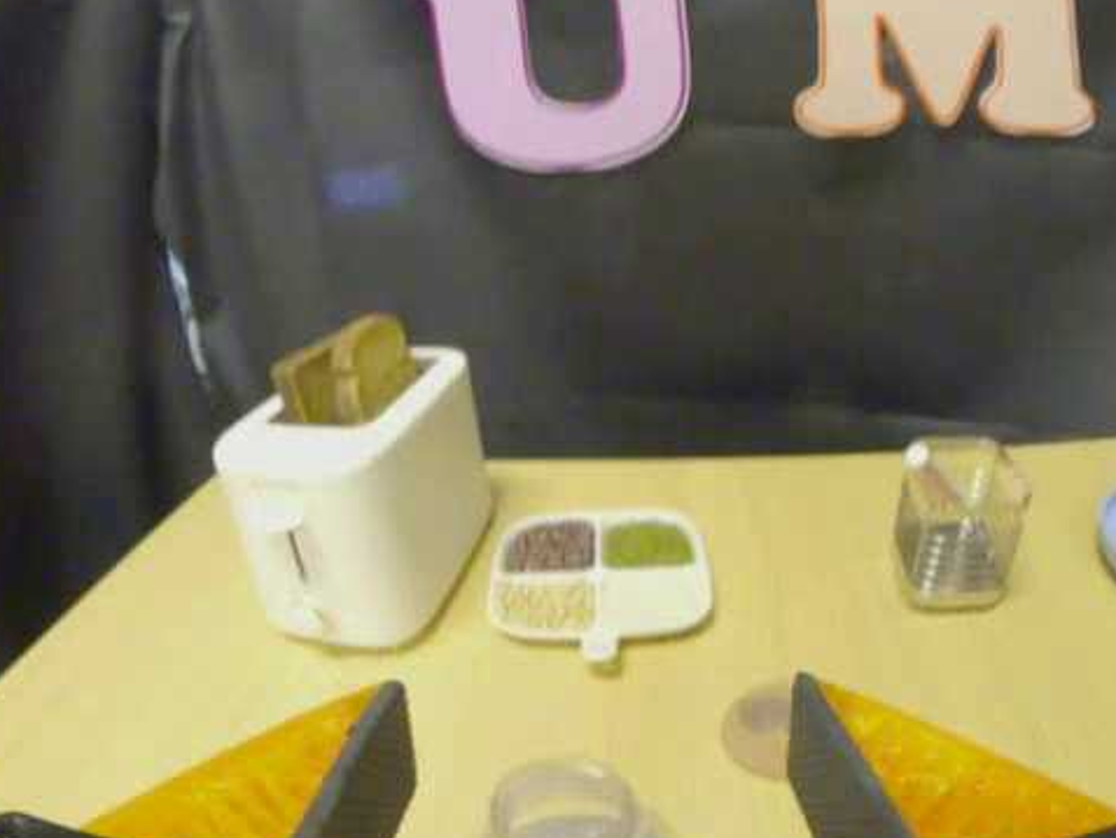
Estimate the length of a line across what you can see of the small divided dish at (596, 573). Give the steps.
Real size ≈ 14.9 cm
Opposite edges: (489, 589), (710, 589)
Size in pixels = 710 - 489 = 221 px
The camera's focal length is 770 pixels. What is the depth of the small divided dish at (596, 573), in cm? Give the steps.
Depth = focal length × real size / size in pixels = 770 × 14.9 / 221 = 51.9 cm
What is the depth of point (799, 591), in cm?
49.7
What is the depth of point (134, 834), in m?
0.072
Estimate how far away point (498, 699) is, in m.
0.410
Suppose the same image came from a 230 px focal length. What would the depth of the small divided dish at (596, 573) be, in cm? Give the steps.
Depth = focal length × real size / size in pixels = 230 × 14.9 / 221 = 15.5 cm
